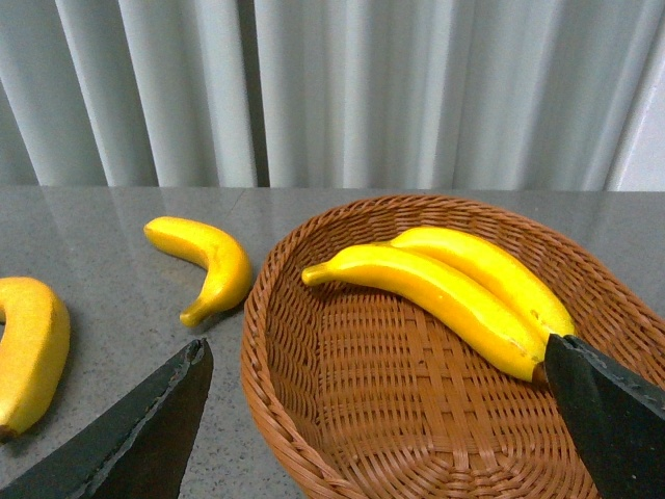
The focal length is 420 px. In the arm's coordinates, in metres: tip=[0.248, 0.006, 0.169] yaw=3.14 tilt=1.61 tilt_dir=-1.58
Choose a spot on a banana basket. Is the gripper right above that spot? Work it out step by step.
Banana basket: pixel (384, 396)
Spot straight below the gripper: below the picture
Error right in the picture ≈ 0.023 m
Error up in the picture ≈ 0.123 m
Picture right, in the arm's axes = (cos(yaw), sin(yaw)) = (cos(3.14), sin(3.14)) = (-1.000, 0.002)
Picture up, in the arm's axes = (-sin(yaw), cos(yaw)) = (-0.002, -1.000)
Move = error right × picture right + error up × picture up = 0.023 × (-1.000, 0.002) + 0.123 × (-0.002, -1.000) = (-0.023, -0.123) m
Target = tip + move = (0.248, 0.006) + (-0.023, -0.123) = (0.225, -0.117) m
Distance to move = √((-0.023)² + (-0.123)²) = 0.125 m
Lined up (within 0.02 m)? 0.125 ≥ 0.02, so no
